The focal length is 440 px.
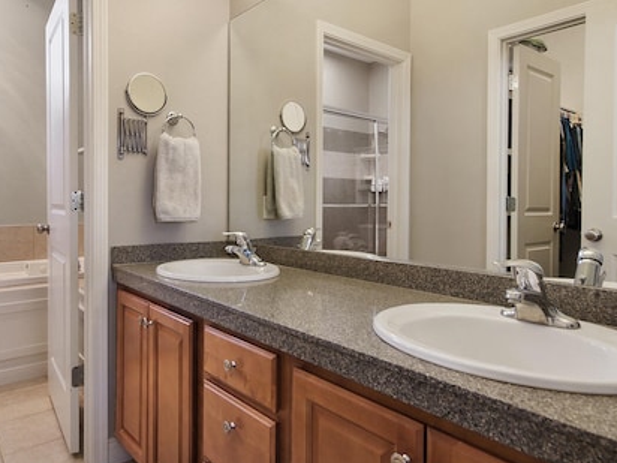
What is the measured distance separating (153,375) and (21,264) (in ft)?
7.80

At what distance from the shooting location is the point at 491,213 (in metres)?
1.29

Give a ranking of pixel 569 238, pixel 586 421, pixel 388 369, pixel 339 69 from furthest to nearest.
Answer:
pixel 339 69
pixel 569 238
pixel 388 369
pixel 586 421

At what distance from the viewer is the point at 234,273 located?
1.73 metres

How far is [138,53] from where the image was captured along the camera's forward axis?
1.73 metres

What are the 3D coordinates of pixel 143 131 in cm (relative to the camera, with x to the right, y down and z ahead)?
(-69, -42, 176)

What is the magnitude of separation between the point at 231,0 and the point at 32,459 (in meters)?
2.20

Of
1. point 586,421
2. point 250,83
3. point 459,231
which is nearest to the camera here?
point 586,421

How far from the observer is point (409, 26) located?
4.66 feet

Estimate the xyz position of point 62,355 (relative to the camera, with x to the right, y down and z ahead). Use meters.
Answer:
(-1.14, 0.57, 1.99)

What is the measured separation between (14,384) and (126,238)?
61.4 inches

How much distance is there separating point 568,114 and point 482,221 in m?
0.34

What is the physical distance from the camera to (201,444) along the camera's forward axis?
1331 mm

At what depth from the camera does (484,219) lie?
1.31 m

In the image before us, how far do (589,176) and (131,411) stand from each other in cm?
165

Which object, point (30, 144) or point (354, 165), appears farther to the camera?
point (30, 144)

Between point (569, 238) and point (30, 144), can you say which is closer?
point (569, 238)

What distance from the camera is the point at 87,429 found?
178 cm

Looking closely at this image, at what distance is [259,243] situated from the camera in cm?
204

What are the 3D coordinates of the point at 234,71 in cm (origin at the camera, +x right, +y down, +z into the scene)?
(-35, -76, 202)

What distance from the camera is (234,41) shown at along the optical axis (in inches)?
79.3

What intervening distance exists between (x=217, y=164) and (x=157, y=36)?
607 mm
